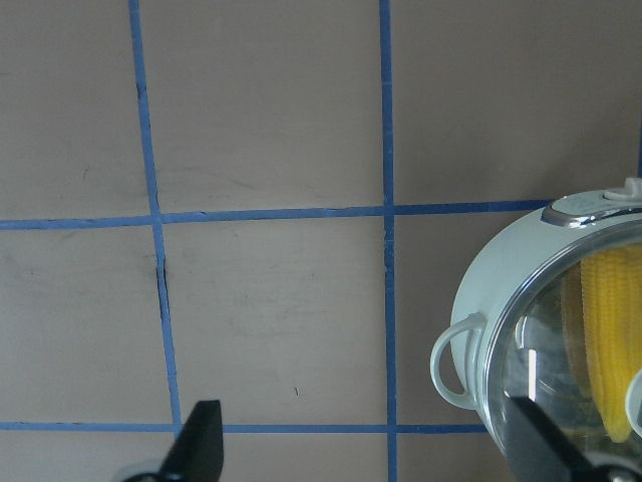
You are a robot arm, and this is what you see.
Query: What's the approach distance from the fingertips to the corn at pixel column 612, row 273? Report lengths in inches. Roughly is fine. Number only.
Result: 8
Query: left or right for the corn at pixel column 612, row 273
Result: right
